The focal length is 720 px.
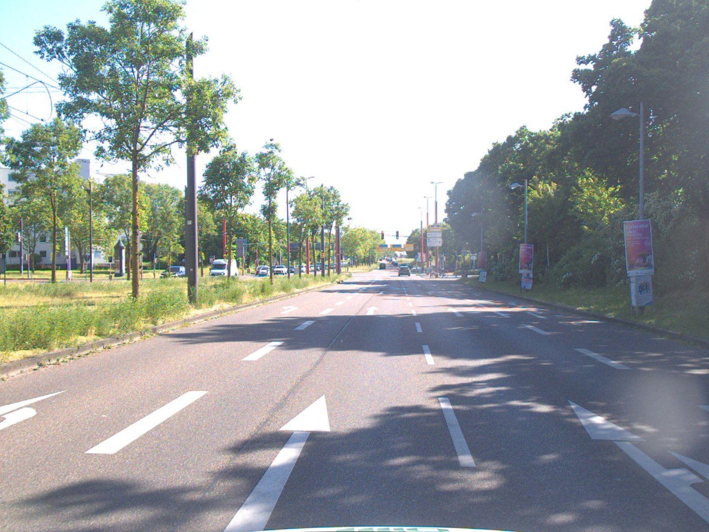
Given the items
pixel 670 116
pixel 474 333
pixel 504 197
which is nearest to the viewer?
pixel 474 333

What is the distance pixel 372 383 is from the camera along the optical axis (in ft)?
30.6

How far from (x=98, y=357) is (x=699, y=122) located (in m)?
18.8

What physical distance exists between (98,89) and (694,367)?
1302cm

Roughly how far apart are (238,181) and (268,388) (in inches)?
788

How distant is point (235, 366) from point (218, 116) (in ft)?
27.6

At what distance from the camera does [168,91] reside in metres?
17.3

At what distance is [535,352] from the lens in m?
13.0

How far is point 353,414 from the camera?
24.4ft

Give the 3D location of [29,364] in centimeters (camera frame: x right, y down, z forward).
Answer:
(-472, 136, 1042)

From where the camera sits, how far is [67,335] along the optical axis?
12.1 metres

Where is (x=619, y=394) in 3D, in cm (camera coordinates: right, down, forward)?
(324, 150, 873)

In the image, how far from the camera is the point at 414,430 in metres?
6.82

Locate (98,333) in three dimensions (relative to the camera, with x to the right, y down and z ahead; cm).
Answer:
(-484, 121, 1352)

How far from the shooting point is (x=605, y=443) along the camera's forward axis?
6.33m

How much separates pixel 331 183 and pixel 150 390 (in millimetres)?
60349

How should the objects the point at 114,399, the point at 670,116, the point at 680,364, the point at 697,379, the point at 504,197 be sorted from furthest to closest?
1. the point at 504,197
2. the point at 670,116
3. the point at 680,364
4. the point at 697,379
5. the point at 114,399

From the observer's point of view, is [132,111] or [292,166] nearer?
[132,111]

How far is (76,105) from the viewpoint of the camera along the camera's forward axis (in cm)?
1654

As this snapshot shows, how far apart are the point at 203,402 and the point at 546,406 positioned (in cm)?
380

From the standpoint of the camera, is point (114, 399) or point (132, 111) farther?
point (132, 111)

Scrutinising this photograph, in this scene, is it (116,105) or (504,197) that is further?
(504,197)

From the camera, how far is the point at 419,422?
7.03m
